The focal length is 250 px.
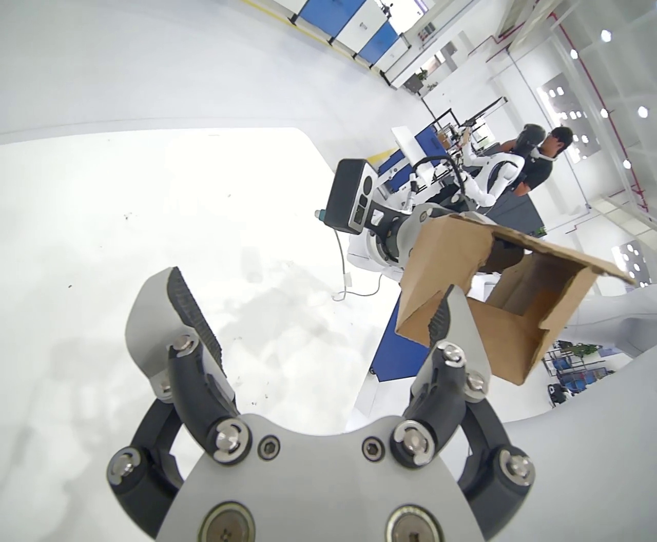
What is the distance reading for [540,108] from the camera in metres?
5.193

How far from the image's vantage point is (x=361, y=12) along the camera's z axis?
3967mm

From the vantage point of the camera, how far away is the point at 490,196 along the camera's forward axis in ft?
6.644

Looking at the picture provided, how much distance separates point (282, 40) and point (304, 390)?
4051mm

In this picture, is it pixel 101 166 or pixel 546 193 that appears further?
pixel 546 193

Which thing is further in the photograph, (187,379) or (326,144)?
(326,144)

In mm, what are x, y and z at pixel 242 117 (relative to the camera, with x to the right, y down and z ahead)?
(-577, -1184, 1772)

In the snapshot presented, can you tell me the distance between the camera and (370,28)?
4.404 meters

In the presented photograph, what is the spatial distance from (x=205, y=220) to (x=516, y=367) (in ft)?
1.391

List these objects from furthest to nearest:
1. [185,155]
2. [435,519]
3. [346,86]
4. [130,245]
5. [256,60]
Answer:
1. [346,86]
2. [256,60]
3. [185,155]
4. [130,245]
5. [435,519]

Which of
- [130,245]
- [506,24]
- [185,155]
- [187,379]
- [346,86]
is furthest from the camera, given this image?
[506,24]

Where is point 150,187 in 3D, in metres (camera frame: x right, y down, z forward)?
(-0.252, -0.134, 0.354)

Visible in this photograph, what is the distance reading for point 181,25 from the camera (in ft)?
5.580

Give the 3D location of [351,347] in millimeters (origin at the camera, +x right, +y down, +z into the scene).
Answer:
(66, 147, 515)

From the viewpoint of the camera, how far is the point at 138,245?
0.312 m

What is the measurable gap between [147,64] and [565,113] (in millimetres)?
7980

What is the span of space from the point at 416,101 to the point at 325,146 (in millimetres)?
5421

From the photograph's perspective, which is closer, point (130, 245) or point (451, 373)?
point (451, 373)

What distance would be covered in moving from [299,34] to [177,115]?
3437 mm

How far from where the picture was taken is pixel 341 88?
3.734 meters

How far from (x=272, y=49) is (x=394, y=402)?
3.669 m

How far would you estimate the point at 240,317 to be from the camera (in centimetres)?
37.1

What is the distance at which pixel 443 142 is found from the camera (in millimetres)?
2736
